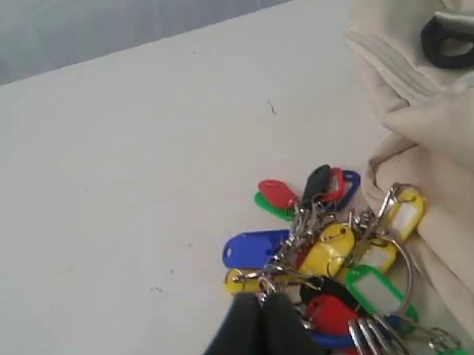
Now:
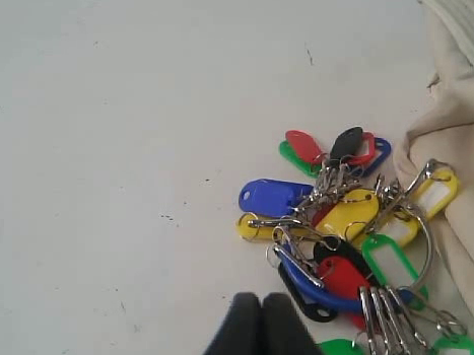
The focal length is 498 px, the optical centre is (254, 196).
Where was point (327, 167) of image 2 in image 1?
[301, 209]
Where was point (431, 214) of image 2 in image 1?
[405, 235]
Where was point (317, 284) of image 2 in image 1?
[306, 327]
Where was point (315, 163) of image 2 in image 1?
[289, 208]
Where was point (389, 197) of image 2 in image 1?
[362, 226]
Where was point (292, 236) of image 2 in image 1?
[277, 284]
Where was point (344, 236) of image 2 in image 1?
[327, 273]
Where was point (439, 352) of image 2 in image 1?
out of view
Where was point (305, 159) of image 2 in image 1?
[279, 206]
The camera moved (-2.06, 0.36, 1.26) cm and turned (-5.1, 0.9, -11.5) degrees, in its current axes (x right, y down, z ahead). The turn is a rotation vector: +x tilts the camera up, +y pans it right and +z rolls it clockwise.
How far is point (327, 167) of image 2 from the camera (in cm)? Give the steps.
In image 1: (301, 209)
Lens distortion: small
Corrected for the turn = (301, 209) rotated by (5.1, -0.9, 11.5) degrees = (294, 173)
Shift in x = 294 - 327 = -33 px
Pixels from centre = 294 - 254 = 40 px
Depth = (focal length * move right - pixels from centre * move ahead) / shift = (498 * (-2.06) - 40 * 1.26) / (-33) = (-1025.88 - 50.4) / (-33) = -1076.28 / (-33) = 32.6 cm
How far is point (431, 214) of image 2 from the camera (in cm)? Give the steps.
In image 1: (405, 235)
Lens distortion: small
Corrected for the turn = (405, 235) rotated by (5.1, -0.9, 11.5) degrees = (389, 219)
Shift in x = 389 - 431 = -42 px
Pixels from centre = 389 - 254 = 135 px
Depth = (focal length * move right - pixels from centre * move ahead) / shift = (498 * (-2.06) - 135 * 1.26) / (-42) = (-1025.88 - 170.1) / (-42) = -1195.98 / (-42) = 28.5 cm
